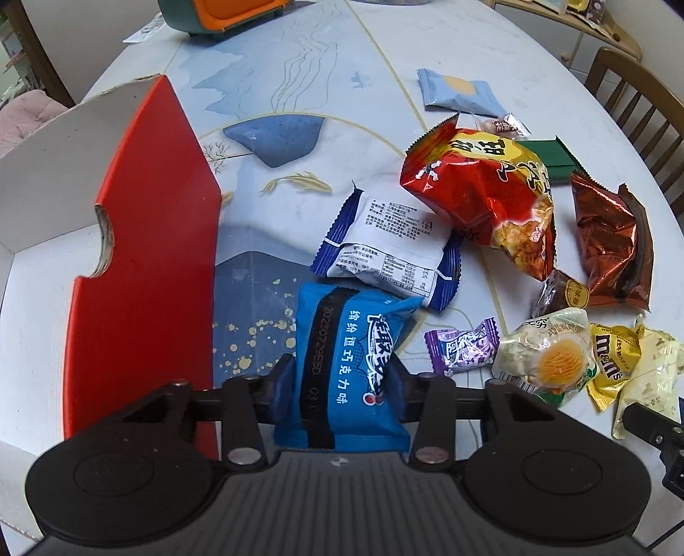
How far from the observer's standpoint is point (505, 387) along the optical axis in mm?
85

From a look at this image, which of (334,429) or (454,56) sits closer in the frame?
(334,429)

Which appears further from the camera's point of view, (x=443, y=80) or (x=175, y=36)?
(x=175, y=36)

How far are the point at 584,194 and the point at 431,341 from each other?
0.15 metres

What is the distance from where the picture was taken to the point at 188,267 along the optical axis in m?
0.16

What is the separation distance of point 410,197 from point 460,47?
314 millimetres

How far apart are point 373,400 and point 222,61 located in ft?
1.38

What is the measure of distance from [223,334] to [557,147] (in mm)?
313

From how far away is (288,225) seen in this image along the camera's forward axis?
8.18 inches

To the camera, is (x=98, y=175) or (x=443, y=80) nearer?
(x=98, y=175)

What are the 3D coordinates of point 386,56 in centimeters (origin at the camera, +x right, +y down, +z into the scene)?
(5.5, -26.8, 30.2)

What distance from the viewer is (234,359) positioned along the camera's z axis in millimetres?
173

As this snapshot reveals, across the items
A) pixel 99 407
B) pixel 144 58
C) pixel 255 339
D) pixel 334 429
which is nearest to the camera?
pixel 99 407

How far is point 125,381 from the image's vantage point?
9.1 cm

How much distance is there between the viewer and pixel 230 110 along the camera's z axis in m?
0.27

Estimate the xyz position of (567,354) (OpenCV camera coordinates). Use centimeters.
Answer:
(11.8, 3.6, 13.1)

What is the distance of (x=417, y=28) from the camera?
0.34m

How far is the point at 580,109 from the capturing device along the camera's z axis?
0.886 feet

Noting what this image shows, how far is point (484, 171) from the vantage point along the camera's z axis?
140 mm

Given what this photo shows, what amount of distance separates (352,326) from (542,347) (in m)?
0.10

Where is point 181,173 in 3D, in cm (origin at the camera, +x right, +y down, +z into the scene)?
(-8.6, -6.1, 15.2)

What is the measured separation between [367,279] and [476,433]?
0.11 meters

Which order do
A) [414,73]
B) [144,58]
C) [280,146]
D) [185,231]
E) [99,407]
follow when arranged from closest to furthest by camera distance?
[99,407], [185,231], [280,146], [414,73], [144,58]
